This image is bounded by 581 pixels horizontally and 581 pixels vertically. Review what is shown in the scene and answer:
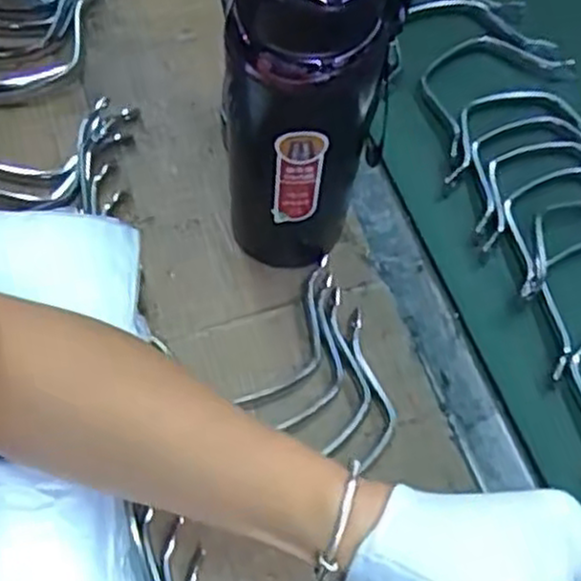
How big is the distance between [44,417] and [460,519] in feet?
0.619

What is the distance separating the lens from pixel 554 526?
1.011 ft

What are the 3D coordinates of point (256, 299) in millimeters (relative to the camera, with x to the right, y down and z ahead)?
(-23, 6, 505)

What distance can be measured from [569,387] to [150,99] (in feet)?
1.172

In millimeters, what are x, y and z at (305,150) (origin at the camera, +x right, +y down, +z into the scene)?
(7, -72, 390)

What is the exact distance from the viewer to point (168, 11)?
1.984 ft

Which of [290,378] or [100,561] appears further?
[290,378]

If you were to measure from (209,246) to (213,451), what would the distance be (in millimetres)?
207

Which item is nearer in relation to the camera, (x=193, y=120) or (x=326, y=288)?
(x=326, y=288)

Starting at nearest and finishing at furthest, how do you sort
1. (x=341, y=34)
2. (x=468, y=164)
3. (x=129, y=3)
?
(x=341, y=34) < (x=468, y=164) < (x=129, y=3)

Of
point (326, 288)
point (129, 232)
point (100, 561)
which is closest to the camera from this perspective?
point (100, 561)

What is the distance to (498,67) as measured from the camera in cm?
59.2

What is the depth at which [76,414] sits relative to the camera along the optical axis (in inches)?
13.60

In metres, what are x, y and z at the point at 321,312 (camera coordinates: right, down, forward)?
(0.019, 0.014, 0.503)

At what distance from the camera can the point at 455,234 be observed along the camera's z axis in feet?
1.770

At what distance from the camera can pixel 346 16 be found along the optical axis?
1.042ft

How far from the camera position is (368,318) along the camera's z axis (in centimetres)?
50.8

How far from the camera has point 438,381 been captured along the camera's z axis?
1.608 ft

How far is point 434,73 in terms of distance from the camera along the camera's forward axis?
592 mm

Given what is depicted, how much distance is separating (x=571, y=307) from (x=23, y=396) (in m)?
0.348

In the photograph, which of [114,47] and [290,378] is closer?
[290,378]

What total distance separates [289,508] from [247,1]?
227 mm
